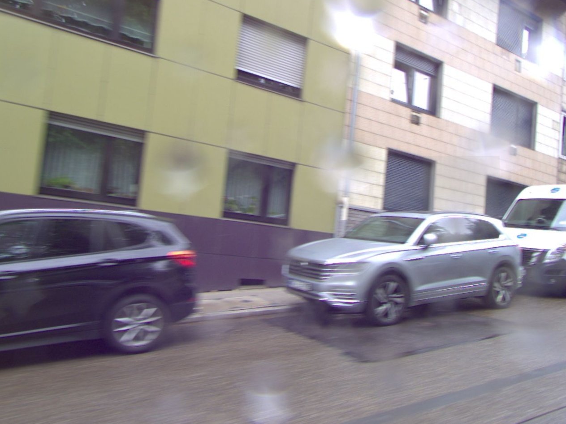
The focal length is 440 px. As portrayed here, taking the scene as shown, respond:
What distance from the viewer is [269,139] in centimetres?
945

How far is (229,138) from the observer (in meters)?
8.96

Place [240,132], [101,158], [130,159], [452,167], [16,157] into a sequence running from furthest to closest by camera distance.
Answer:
[452,167], [240,132], [130,159], [101,158], [16,157]

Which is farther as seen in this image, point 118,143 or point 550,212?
point 550,212

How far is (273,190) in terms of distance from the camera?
10.1 meters

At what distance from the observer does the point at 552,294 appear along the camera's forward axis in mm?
9496

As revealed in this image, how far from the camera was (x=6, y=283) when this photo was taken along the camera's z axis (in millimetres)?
4272

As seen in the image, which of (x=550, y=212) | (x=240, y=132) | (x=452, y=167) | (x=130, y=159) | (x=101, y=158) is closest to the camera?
(x=101, y=158)

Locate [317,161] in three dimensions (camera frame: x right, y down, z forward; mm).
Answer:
(782, -1104, 10161)

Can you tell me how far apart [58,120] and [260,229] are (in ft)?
14.1

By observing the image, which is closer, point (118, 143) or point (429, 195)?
point (118, 143)

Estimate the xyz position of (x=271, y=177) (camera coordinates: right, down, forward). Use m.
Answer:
(-0.27, -0.75, 10.06)

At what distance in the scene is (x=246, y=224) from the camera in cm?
913

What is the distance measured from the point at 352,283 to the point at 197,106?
4.62 metres

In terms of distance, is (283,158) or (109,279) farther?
(283,158)

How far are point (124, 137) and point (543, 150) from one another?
13692 mm

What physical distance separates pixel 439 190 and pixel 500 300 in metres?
4.55

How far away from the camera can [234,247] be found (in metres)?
8.97

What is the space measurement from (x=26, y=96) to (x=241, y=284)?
5.16 meters

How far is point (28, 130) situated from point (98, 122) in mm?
1151

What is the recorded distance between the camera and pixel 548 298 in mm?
8994

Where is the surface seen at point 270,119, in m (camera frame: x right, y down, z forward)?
(-0.28, -1.91, 9.48)

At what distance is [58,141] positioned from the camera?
25.4 ft
